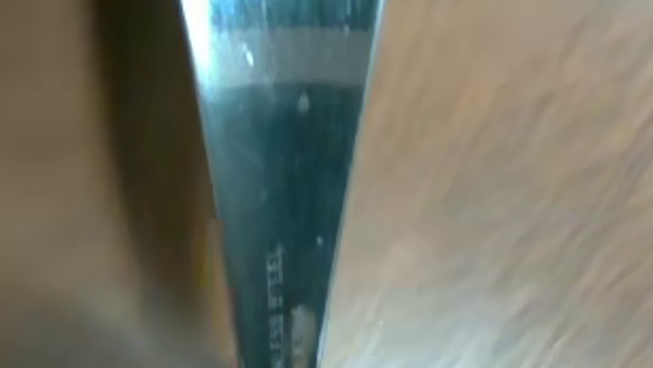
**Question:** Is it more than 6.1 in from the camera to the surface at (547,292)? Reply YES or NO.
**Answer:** NO

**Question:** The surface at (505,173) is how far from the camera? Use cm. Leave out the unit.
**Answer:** 8.8

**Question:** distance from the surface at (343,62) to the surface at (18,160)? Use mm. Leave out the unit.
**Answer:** 39

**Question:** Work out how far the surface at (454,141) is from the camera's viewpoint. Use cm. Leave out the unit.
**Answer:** 8.4

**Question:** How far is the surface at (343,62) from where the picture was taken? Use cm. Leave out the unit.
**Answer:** 6.7

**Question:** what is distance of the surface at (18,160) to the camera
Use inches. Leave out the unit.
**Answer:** 3.0

